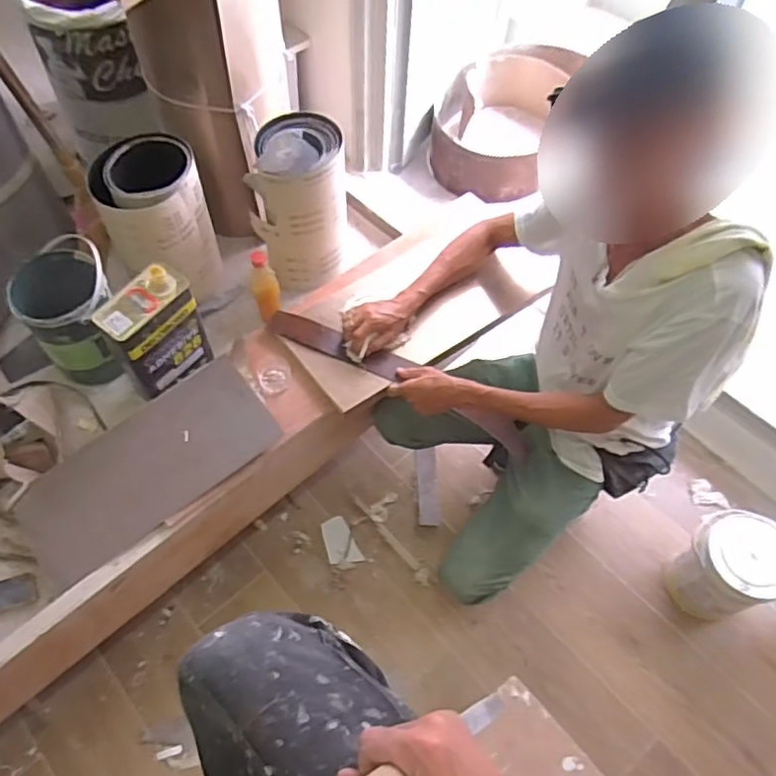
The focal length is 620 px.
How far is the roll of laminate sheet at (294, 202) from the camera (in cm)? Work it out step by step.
Edges: (292, 112), (299, 292)
Actual size ≈ 34.3 cm
Apparent size = √((299 - 292)² + (292 - 112)²) = 180 px
Depth = focal length × actual size / apparent size = 620 × 34.3 / 180 = 118.1 cm
